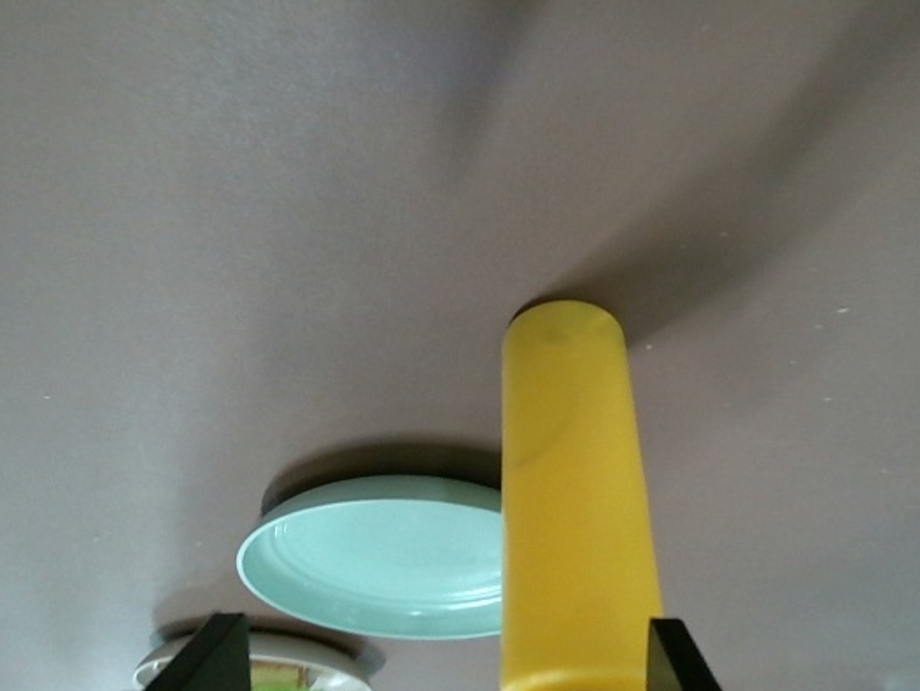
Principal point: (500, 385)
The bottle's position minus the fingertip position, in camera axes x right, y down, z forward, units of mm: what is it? [32, -13, 21]
